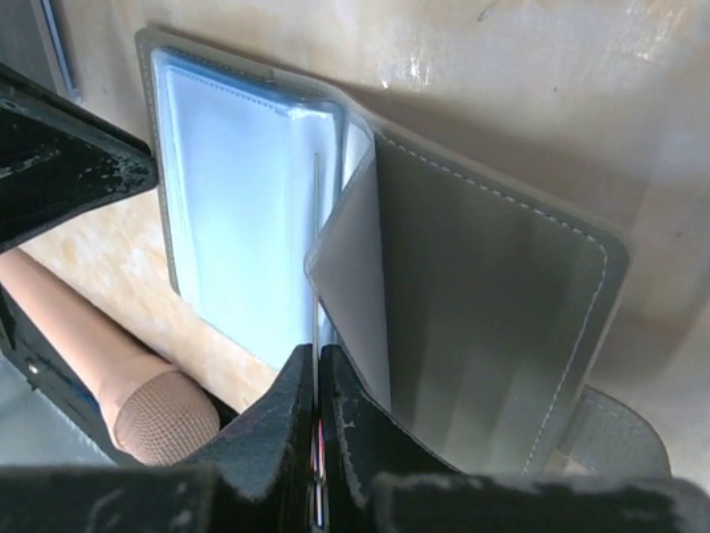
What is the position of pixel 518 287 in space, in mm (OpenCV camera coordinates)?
(38, 5, 133)

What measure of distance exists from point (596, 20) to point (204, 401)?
0.756 ft

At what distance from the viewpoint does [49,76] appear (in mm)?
218

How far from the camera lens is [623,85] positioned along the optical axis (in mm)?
105

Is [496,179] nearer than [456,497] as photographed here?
No

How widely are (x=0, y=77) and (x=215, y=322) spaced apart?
104 mm

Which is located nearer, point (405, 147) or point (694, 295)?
point (694, 295)

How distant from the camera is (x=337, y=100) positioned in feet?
0.472

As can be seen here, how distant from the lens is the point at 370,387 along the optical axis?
160 mm

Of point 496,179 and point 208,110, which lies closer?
point 496,179

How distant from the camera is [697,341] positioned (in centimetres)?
11.7

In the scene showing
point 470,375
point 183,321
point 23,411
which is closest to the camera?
point 470,375

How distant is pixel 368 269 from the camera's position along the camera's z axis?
14.9cm

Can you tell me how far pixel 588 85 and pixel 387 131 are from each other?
1.85 inches

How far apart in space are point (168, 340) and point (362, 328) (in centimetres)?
15.6

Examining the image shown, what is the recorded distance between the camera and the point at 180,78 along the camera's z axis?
0.164 metres

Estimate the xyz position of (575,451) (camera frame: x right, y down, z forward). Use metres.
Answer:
(0.056, 0.047, 0.145)

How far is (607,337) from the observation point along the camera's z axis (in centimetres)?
12.8

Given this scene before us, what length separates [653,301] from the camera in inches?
4.68

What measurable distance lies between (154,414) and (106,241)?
0.084 metres

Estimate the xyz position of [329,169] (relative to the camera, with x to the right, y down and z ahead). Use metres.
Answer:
(-0.007, -0.025, 0.147)

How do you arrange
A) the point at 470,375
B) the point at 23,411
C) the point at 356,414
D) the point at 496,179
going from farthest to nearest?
the point at 23,411 → the point at 470,375 → the point at 496,179 → the point at 356,414
